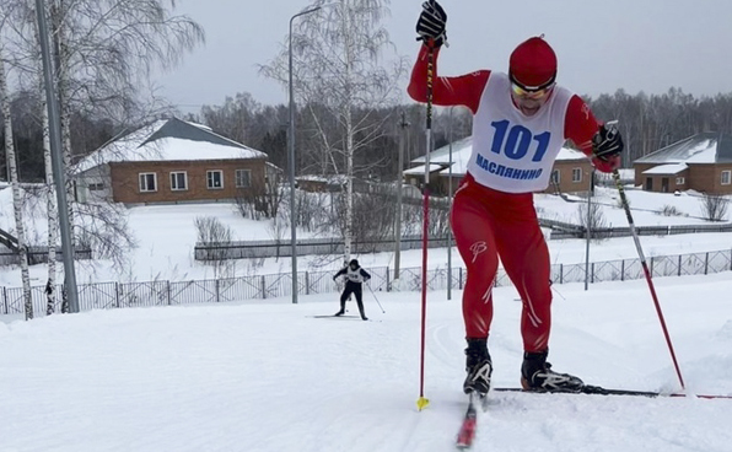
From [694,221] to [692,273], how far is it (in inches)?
580

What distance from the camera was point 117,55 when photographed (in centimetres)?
1359

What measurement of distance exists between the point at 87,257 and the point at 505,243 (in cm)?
2603

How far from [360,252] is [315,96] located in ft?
41.0

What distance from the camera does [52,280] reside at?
48.6 ft

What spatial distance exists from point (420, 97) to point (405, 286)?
21105 millimetres

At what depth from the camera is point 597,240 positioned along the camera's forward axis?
3534cm

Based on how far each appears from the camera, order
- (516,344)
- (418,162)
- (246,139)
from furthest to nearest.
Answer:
1. (246,139)
2. (418,162)
3. (516,344)

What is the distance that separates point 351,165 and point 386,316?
800 centimetres

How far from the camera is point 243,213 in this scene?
3816 cm

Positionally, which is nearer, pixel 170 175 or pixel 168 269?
pixel 168 269

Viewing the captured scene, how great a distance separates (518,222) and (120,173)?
133 ft

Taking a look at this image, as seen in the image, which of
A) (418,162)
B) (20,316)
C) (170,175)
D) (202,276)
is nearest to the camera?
(20,316)

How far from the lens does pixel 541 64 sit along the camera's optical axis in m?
3.60

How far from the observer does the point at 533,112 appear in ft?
12.6

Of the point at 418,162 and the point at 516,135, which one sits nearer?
the point at 516,135

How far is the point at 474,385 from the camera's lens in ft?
11.9

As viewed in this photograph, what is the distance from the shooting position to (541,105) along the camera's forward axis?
3.83 m

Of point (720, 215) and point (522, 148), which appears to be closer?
point (522, 148)

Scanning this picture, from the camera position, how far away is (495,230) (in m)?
4.05

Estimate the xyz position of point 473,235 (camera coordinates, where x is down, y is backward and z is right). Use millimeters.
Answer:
(63, -3841, 734)

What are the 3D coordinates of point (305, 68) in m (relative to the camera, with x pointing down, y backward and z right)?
(-5.63, -19.90, -2.16)

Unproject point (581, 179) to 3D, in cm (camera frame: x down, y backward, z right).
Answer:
(-440, -5362, 2057)
